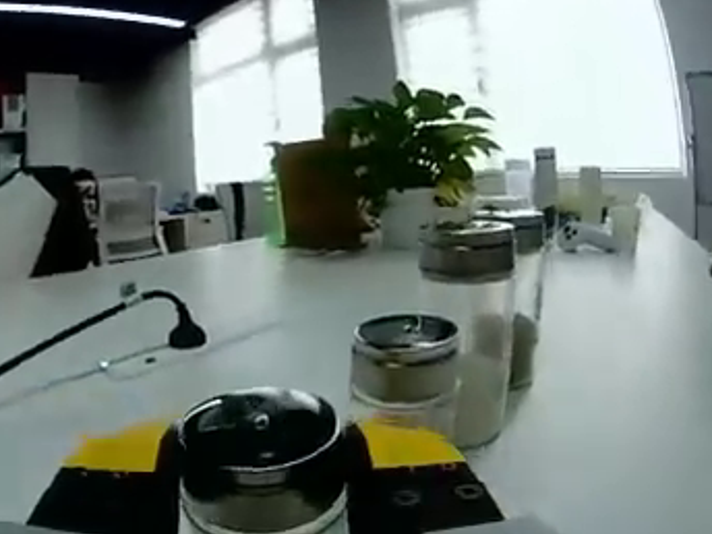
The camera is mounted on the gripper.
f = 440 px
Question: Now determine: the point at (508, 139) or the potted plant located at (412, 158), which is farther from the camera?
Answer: Looks like the point at (508, 139).

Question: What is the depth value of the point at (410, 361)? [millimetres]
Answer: 158 mm.

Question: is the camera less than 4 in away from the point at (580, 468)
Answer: no

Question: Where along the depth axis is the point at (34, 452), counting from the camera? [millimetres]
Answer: I'd say 195 mm.

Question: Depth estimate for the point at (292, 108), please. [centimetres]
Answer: 330.5 cm or so.

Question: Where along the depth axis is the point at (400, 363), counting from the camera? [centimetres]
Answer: Estimated at 15.9 cm.

